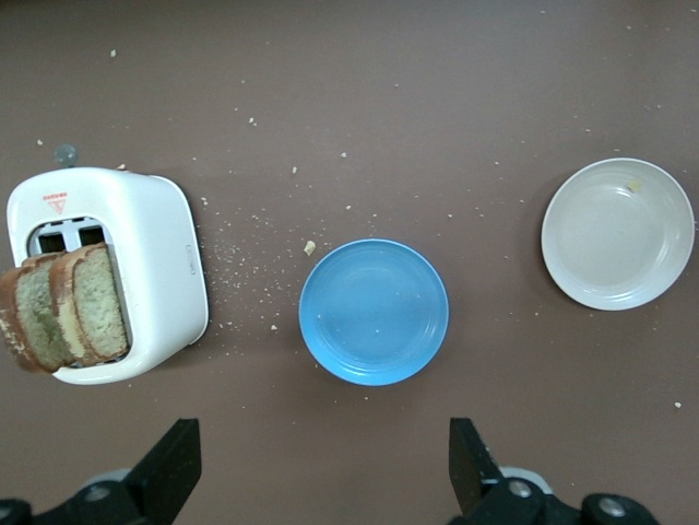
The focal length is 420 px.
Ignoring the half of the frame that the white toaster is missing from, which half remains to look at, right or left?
left
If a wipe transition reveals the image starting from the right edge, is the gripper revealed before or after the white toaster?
before
